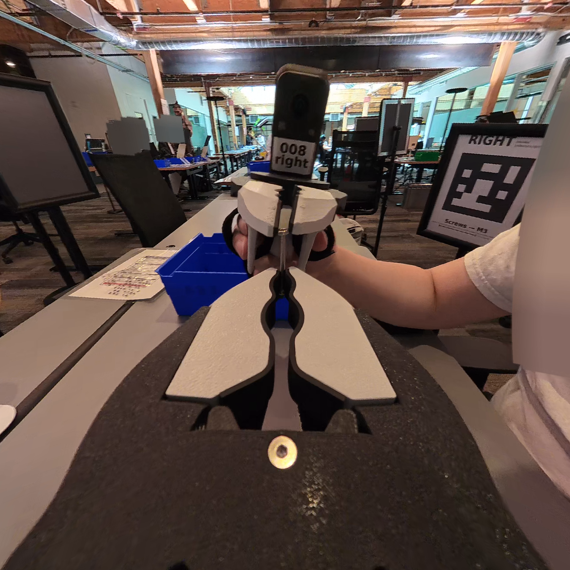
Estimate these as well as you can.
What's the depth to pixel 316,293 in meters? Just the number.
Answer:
0.105
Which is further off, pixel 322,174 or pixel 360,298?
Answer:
pixel 322,174
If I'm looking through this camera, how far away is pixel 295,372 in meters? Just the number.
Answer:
0.071
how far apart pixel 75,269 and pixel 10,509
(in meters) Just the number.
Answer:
2.733
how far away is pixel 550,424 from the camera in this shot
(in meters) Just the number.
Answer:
0.281
